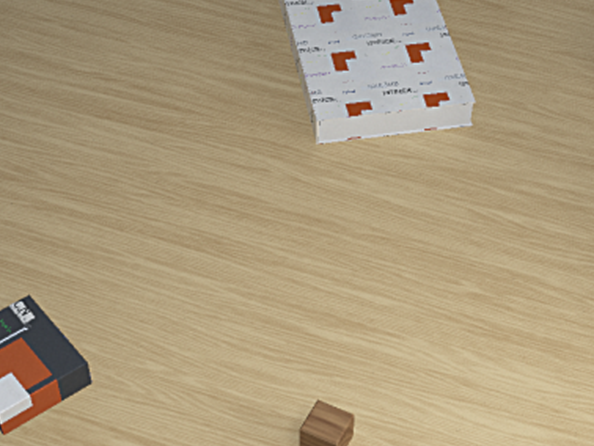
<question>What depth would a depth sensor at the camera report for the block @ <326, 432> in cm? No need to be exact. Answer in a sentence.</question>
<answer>The depth at the block @ <326, 432> is 88 centimeters.</answer>
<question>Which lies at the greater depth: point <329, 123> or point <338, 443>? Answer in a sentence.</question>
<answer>Of point <329, 123> and point <338, 443>, the one sitting further away is point <329, 123>.</answer>
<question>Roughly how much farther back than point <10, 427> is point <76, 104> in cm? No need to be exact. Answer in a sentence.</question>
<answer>The extra depth of point <76, 104> over point <10, 427> is 24 centimeters.</answer>
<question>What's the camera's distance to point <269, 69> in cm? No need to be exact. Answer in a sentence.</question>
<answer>From the lens, point <269, 69> is about 119 centimeters away.</answer>
